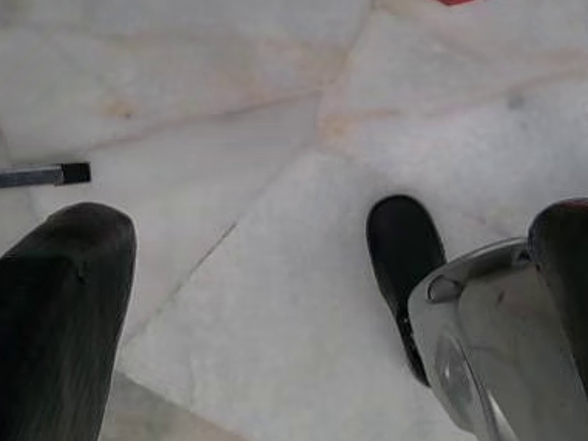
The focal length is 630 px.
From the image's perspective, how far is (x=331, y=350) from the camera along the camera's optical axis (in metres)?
0.660

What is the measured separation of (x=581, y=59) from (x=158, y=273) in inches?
19.09

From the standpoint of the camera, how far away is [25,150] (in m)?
0.680

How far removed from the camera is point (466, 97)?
62.8cm

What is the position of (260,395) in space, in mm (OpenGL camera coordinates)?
(-35, -183, -671)

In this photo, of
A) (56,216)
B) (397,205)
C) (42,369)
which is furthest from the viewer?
(397,205)

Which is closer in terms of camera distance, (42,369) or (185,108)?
(42,369)

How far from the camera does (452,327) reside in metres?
0.329

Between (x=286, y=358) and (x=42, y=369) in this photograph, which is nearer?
(x=42, y=369)

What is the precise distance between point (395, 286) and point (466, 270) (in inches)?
11.52

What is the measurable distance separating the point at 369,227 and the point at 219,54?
237mm

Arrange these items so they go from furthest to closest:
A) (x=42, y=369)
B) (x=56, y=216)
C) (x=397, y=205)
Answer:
(x=397, y=205) → (x=56, y=216) → (x=42, y=369)

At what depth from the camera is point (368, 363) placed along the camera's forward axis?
0.657m

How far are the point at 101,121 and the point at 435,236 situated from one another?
0.371 metres

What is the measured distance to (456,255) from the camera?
2.105 feet

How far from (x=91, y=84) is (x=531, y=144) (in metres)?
0.462

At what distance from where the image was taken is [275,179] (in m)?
0.653

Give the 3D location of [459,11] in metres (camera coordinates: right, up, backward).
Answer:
(0.166, 0.210, -0.619)

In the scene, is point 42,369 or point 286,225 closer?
point 42,369

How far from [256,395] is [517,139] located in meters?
0.377

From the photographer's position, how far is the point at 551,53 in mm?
617

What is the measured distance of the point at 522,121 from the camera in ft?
2.052

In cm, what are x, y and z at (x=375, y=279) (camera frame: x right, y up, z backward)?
(8.4, -6.1, -65.1)
